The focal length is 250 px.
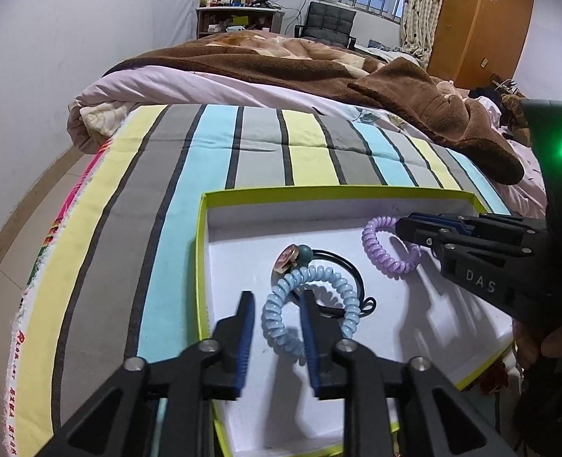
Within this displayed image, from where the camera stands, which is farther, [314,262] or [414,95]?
[414,95]

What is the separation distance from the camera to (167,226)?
16.5 centimetres

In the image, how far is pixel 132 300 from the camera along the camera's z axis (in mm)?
126

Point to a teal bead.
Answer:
(304, 254)

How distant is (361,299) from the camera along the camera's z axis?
5.74 inches

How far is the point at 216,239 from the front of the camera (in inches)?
6.44

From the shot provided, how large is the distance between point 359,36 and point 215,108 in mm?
2444

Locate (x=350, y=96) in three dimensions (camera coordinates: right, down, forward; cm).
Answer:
(16.5, -31.3, 51.3)

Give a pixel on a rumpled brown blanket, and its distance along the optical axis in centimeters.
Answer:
(420, 102), 52.0 centimeters

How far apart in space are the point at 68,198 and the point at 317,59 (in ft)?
3.37

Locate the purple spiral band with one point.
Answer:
(384,245)

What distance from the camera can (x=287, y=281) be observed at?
0.14 m

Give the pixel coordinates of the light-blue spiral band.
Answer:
(273, 307)

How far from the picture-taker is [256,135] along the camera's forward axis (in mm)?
255

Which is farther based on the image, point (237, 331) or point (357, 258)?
point (357, 258)

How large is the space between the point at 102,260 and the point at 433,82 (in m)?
0.91

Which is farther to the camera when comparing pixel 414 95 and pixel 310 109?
pixel 414 95

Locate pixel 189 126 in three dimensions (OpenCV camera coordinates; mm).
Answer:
(-104, -117, 253)

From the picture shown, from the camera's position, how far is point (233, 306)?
0.448 feet

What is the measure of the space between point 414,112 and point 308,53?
61.4 cm

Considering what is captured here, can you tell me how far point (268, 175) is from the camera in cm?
21.9
